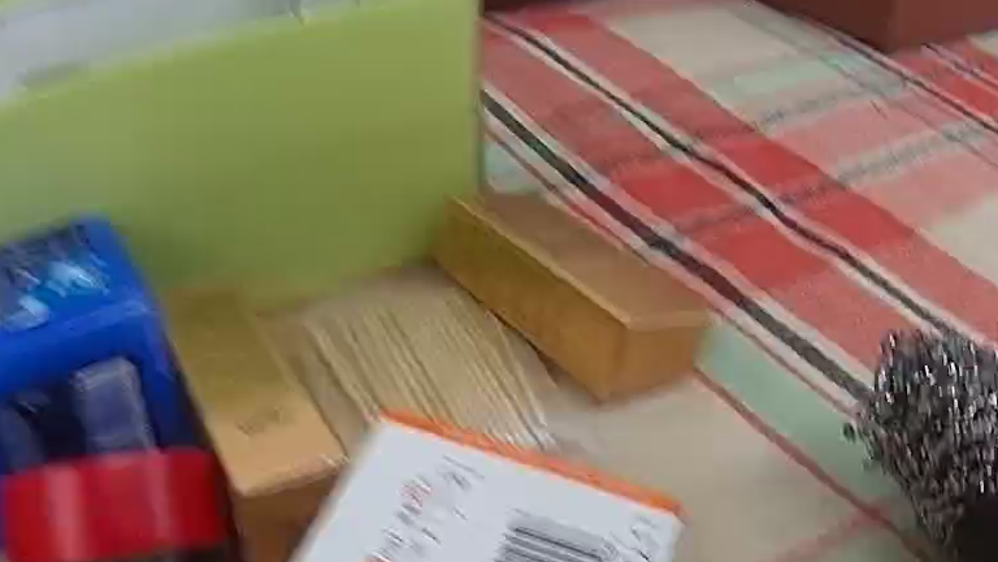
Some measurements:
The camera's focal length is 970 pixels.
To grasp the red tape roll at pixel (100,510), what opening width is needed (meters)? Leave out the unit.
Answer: 0.021
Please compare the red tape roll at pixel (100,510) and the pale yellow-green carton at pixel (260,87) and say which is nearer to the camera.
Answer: red tape roll
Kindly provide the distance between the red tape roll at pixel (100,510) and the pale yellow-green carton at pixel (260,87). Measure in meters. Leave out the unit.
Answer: 0.120
